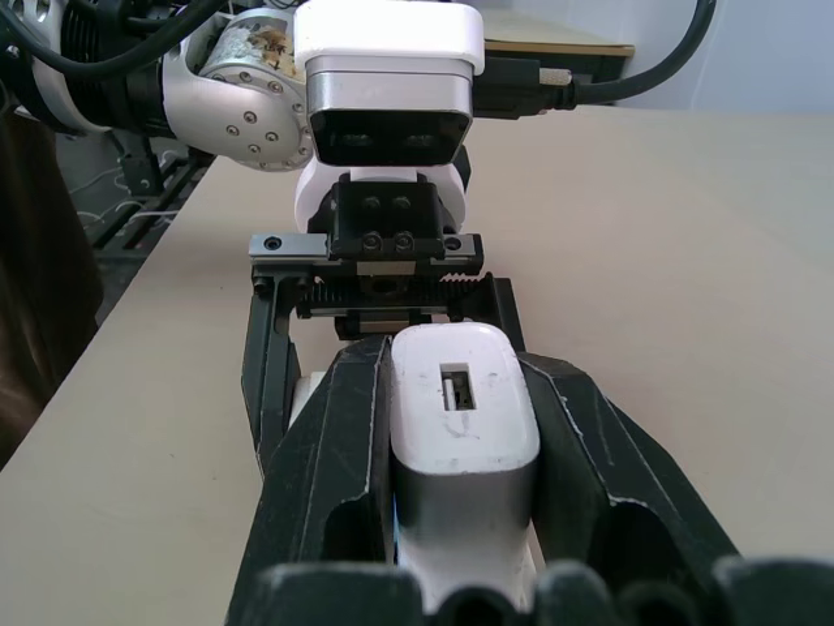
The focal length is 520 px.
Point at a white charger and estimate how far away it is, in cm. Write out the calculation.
Location: (461, 444)
Edges: (395, 465), (536, 463)
Size in pixels = √((536 − 395)² + (465 − 463)²) = 141 px
Actual size ≈ 2.0 cm
Depth = focal length × actual size ÷ size in pixels = 520 × 2.0 ÷ 141 = 7.4 cm
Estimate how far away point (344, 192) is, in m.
0.164
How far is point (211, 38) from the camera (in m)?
0.229
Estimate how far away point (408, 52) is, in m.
0.114
